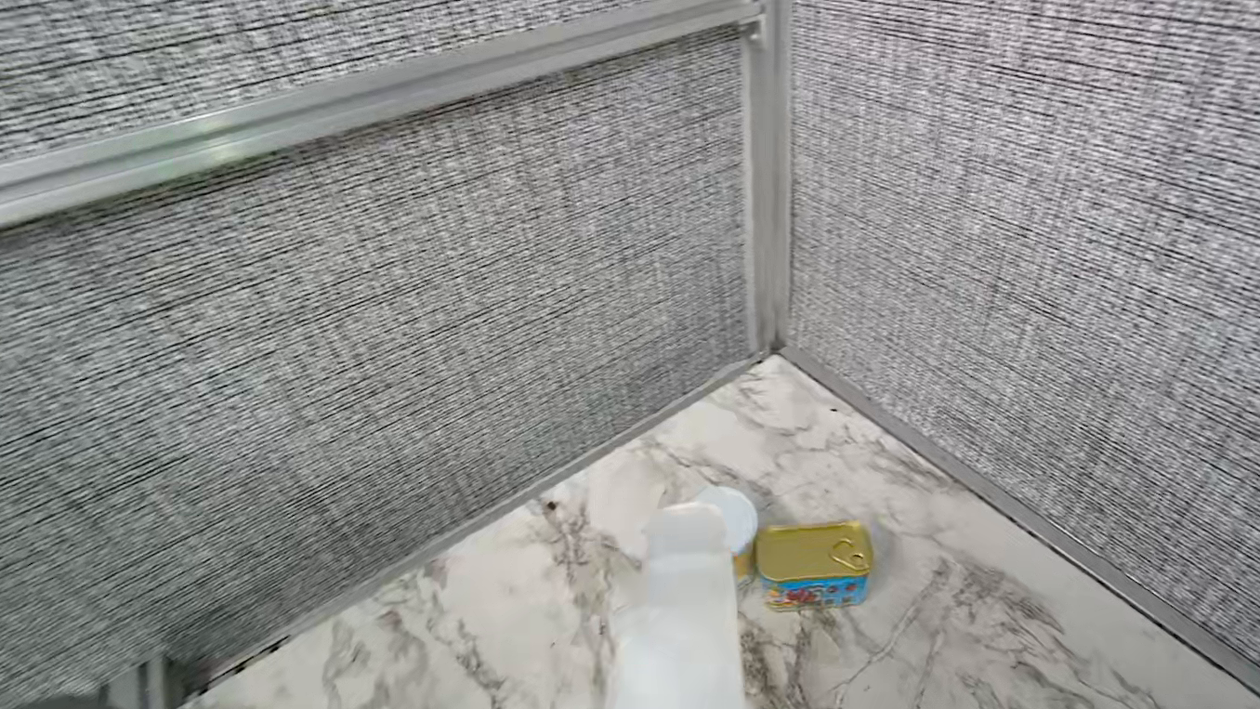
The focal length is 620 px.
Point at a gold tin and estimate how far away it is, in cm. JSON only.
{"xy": [815, 560], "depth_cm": 54.2}
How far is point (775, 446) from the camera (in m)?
0.711
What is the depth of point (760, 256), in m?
0.791
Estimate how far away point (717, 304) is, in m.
0.800
